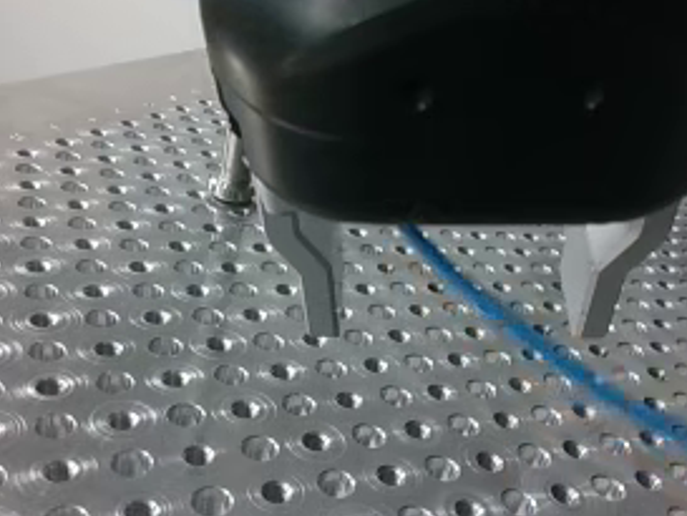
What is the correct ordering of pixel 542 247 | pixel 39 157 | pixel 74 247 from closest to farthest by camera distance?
pixel 74 247, pixel 39 157, pixel 542 247

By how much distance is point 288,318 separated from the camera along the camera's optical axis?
23.3cm

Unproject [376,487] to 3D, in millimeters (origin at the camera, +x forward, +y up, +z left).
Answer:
(176, -53, -8)

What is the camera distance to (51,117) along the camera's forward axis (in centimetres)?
33.7

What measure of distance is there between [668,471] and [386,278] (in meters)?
0.112

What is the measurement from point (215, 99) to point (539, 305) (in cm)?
21.8

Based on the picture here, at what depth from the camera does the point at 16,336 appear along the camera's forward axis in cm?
20.0

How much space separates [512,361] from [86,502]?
13.3cm

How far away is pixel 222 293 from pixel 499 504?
0.107 metres

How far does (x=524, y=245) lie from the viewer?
12.69 inches

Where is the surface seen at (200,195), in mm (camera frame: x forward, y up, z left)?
(301, 24, 55)

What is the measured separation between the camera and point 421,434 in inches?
7.81

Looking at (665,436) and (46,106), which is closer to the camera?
(665,436)

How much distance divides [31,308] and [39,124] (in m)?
0.140

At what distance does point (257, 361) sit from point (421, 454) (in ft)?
0.171

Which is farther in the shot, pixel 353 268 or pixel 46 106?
pixel 46 106

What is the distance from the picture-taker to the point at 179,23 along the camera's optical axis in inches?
53.08

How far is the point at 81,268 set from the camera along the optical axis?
0.775ft

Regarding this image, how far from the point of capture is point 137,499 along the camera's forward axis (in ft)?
0.525

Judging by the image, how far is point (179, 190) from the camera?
300mm

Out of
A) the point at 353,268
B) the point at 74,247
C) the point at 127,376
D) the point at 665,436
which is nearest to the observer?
the point at 127,376

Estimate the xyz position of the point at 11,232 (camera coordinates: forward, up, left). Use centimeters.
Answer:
(24.4, 0.8, 10.1)

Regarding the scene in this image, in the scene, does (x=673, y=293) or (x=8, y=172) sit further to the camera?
(x=673, y=293)
